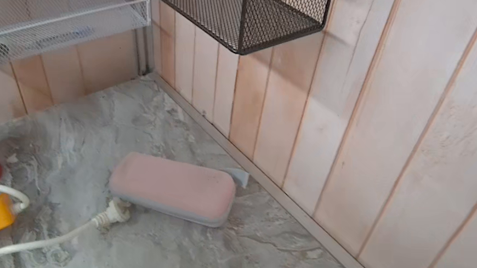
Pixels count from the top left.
Q: Let's figure out how wide the pink case is.
A: 7.0 cm or so.
Q: How long is the pink case please?
A: That's around 17.2 cm.
